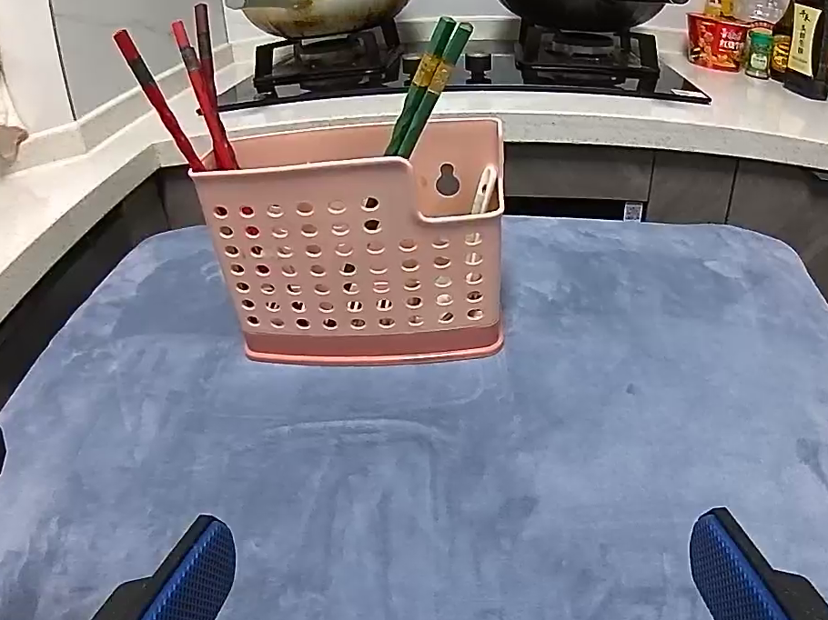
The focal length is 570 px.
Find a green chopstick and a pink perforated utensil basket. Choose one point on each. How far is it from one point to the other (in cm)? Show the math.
Green chopstick: at (443, 25), depth ≈ 23.9 cm
Pink perforated utensil basket: at (352, 255), depth ≈ 32.7 cm
Difference in the image plane ≈ 11.4 cm
Depth difference = 32.7 − 23.9 = 8.8 cm
Straight-line distance = √(difference in the image plane² + depth difference²) = √(11.4² + 8.8²) = 14.4 cm
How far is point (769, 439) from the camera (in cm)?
31.9
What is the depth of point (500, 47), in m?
0.968
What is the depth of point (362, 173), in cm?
29.0
